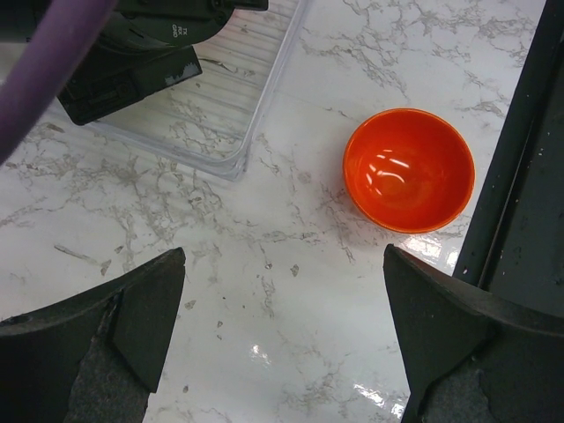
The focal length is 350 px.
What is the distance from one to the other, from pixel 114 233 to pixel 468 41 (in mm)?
432

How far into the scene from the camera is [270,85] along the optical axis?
373 mm

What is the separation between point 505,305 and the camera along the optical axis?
8.5cm

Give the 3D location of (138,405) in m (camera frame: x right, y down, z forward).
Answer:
(-0.045, 0.059, 0.104)

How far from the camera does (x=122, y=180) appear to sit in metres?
0.353

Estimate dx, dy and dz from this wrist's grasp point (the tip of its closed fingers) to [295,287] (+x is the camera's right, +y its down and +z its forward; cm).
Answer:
(1.0, 5.3, 17.9)

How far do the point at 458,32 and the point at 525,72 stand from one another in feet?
0.280

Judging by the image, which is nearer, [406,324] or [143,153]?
[406,324]

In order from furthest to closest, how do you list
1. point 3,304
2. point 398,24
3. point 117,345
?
point 398,24, point 3,304, point 117,345

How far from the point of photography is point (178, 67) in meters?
0.253

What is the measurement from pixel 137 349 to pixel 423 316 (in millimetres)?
87

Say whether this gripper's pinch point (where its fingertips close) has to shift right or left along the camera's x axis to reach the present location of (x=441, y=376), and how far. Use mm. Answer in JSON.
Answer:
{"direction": "right", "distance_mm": 44}

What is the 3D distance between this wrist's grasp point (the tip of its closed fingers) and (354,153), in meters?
0.185

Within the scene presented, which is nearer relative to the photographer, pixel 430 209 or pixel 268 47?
pixel 430 209

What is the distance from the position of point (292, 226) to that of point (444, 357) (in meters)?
0.253

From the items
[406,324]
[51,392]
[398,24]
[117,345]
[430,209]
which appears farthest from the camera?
[398,24]

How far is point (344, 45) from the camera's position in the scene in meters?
0.382

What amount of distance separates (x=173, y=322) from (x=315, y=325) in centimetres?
20.8

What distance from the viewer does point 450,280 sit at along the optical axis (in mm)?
103

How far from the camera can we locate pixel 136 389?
0.102m

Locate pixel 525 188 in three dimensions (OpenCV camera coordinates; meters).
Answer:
(0.241, -0.025, 0.345)

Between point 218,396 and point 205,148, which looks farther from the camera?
point 205,148

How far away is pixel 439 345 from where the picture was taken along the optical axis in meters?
0.094

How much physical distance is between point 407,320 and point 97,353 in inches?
3.75

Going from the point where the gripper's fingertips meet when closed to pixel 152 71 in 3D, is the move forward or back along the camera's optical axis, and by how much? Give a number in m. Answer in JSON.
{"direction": "forward", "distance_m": 0.090}

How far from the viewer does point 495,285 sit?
1.064 feet

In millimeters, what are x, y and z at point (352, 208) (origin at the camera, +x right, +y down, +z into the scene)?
(65, -4, 344)
